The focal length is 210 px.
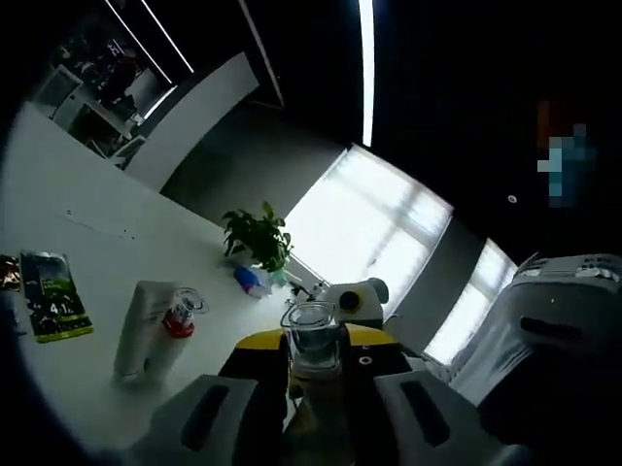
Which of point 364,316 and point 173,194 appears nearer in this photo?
point 364,316

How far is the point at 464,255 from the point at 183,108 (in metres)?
4.068

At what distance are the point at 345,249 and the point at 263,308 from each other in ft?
5.929

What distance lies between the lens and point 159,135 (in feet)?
5.985

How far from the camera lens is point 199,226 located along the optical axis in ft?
3.557

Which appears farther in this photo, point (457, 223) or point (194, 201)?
point (194, 201)

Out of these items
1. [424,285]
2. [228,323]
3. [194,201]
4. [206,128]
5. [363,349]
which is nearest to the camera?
[363,349]

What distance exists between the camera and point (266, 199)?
2.705 metres

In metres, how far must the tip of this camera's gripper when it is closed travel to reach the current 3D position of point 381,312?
0.130

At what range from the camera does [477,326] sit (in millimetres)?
1857

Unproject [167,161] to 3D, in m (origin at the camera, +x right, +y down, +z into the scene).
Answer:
(-2.007, -0.974, 2.154)

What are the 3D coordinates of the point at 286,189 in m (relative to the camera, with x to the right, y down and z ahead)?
(-0.384, -0.580, 2.704)

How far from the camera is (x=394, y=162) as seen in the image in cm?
262.6

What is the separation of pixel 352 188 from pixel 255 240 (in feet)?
6.516

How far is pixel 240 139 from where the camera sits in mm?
3039

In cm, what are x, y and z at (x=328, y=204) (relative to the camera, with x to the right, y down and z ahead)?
(18.3, -37.3, 265.6)

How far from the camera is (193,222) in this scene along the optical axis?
104.5 centimetres

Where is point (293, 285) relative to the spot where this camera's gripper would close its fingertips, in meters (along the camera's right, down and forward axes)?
(-0.176, 0.382, 1.516)

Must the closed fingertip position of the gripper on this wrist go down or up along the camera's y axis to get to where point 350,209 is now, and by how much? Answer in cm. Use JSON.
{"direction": "up", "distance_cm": 35.6}

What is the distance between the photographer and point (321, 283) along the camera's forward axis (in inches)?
64.22

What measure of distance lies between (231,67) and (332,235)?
2739mm

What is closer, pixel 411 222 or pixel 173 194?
pixel 411 222

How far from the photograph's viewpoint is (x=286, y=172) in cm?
277.6

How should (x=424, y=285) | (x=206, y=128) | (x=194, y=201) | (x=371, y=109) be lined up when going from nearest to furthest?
(x=371, y=109)
(x=424, y=285)
(x=206, y=128)
(x=194, y=201)

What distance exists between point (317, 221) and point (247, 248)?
1710mm

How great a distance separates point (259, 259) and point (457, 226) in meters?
2.512

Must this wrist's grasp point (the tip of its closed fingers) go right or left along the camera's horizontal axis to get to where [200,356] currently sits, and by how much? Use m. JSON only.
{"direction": "left", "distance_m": 0.212}
